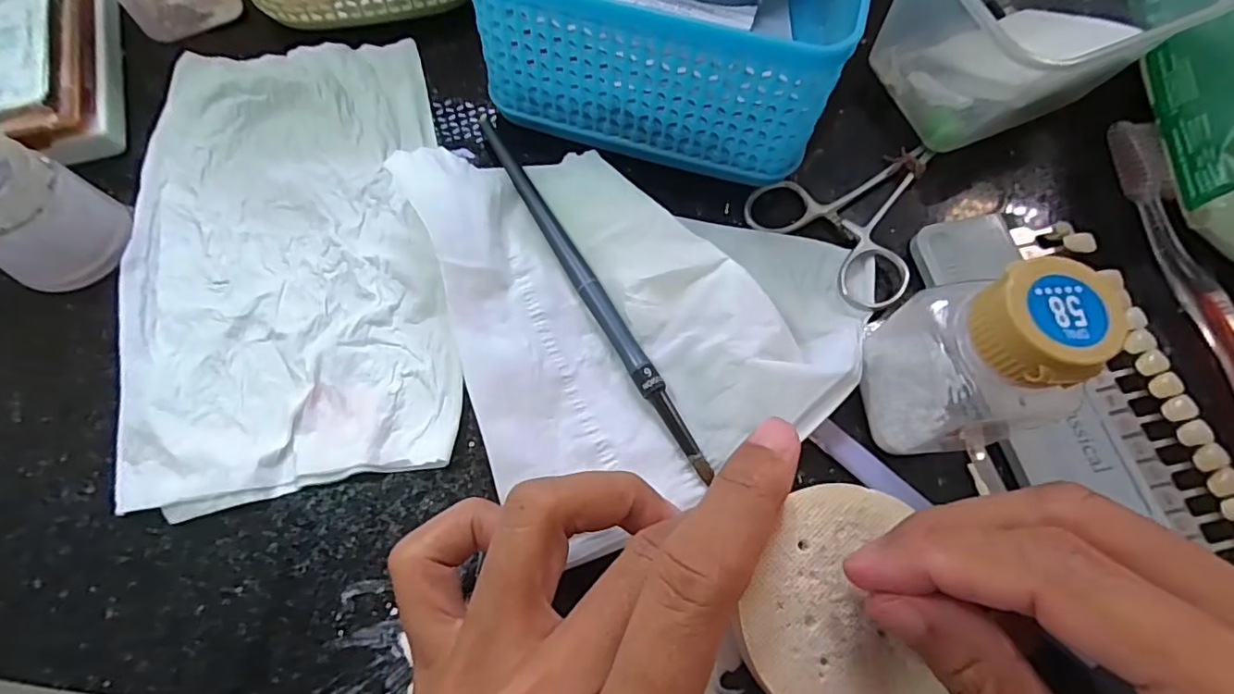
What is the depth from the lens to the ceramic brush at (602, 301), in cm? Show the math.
Edge pixels: (478, 119), (712, 479)
True span across the line of sight ≈ 15.3 cm
Apparent span = sqrt((712 - 478)^2 + (479 - 119)^2) = 429 px
Focal length ≈ 580 px
Distance from the camera = focal length * true span / apparent span = 580 * 15.3 / 429 = 20.7 cm
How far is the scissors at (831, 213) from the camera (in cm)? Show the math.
Edge pixels: (745, 220), (933, 153)
True span across the line of sight ≈ 7.7 cm
Apparent span = sqrt((933 - 745)^2 + (220 - 153)^2) = 200 px
Distance from the camera = focal length * true span / apparent span = 580 * 7.7 / 200 = 22.3 cm
